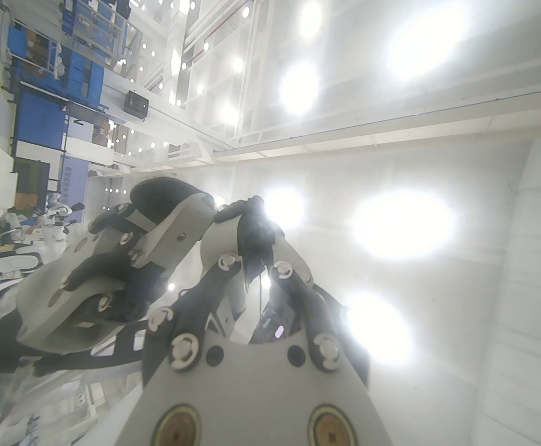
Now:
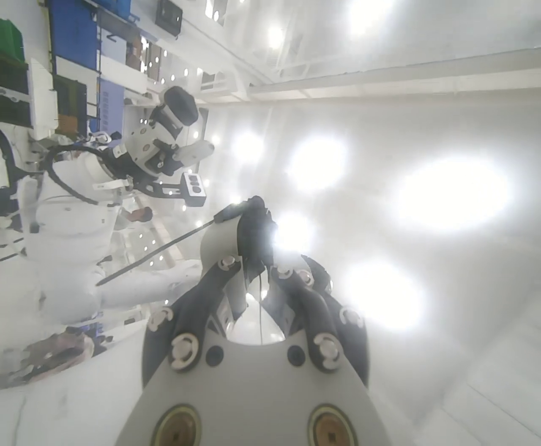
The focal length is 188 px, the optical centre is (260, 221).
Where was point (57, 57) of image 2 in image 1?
[19, 141]
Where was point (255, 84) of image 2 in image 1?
[218, 150]
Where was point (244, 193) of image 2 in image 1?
hidden
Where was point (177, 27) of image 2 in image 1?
[143, 112]
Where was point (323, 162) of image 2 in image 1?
[288, 207]
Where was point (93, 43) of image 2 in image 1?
[60, 127]
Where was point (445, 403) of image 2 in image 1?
out of view
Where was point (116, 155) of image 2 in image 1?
moved
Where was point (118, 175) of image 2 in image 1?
moved
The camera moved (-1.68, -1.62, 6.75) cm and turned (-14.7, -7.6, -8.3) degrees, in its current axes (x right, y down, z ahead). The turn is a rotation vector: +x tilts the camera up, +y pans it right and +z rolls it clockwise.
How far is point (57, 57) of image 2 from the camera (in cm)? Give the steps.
Same point in image 1: (19, 141)
Lens distortion: small
Without the rotation = (19, 141) rotated by (14.7, 7.6, 8.3) degrees = (60, 59)
Disparity in x = 60 − 57 = 3 px, too small to triangulate
Depth by eye ≈ 405.4 cm
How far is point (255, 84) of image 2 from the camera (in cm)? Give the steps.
Same point in image 1: (218, 150)
Lens distortion: small
Without the rotation = (218, 150) rotated by (14.7, 7.6, 8.3) degrees = (255, 85)
Disparity in y = 85 − 84 = 1 px, too small to triangulate
Depth by eye ≈ 668.3 cm
